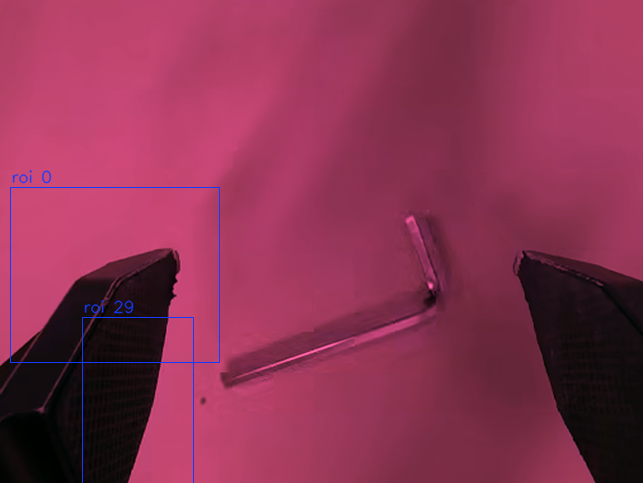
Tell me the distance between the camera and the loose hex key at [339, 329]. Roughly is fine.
0.14 m.
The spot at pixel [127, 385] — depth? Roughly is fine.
0.07 m.
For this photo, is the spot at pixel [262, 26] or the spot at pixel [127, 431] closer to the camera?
The spot at pixel [127, 431].
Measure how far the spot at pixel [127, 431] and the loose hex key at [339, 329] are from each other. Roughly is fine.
0.08 m.
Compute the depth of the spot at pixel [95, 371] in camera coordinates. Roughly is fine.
0.07 m.
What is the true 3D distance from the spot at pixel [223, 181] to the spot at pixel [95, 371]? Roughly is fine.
0.09 m.
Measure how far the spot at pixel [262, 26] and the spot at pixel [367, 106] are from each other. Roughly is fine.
0.04 m.
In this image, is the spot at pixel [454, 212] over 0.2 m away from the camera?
Nope.
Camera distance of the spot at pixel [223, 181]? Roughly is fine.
0.15 m.
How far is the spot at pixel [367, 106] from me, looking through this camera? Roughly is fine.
0.15 m.
